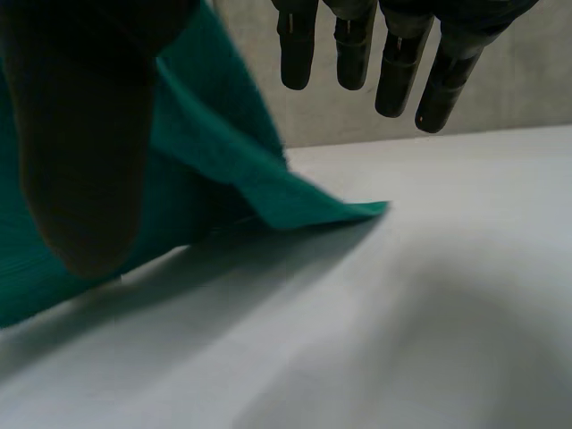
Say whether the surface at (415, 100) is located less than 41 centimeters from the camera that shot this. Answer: No.
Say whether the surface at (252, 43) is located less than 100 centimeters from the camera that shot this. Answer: Yes.
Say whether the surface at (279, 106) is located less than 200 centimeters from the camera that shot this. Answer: Yes.
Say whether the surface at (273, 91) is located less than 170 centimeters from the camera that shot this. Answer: Yes.
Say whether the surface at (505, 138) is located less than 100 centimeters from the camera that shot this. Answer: Yes.
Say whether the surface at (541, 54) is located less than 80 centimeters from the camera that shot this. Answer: Yes.
